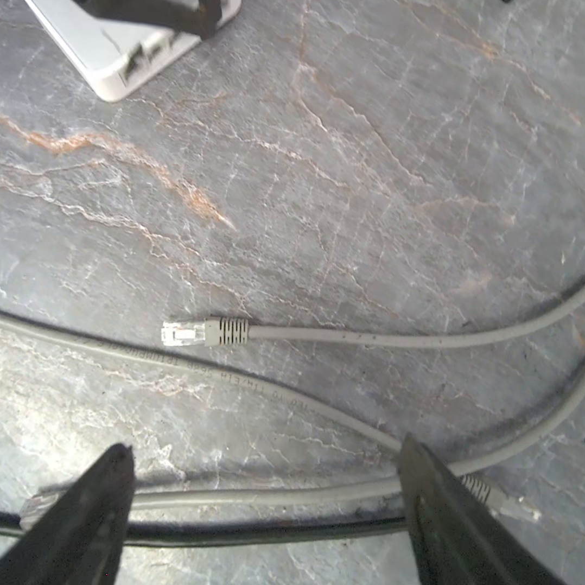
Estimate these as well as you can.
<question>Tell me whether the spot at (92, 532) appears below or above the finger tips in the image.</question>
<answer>below</answer>
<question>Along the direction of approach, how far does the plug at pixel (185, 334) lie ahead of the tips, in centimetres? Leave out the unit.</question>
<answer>9</answer>
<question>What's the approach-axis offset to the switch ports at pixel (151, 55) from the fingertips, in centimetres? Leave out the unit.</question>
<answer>16</answer>
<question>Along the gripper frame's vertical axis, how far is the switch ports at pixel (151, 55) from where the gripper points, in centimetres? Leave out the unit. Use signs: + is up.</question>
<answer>9</answer>
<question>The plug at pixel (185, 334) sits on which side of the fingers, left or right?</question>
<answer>left</answer>
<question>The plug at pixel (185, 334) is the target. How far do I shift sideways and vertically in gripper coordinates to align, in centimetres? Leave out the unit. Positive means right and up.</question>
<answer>(-4, -3)</answer>
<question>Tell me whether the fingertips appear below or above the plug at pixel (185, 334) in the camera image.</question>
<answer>below</answer>
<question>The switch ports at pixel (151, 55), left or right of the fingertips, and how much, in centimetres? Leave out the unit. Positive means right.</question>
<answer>-6</answer>
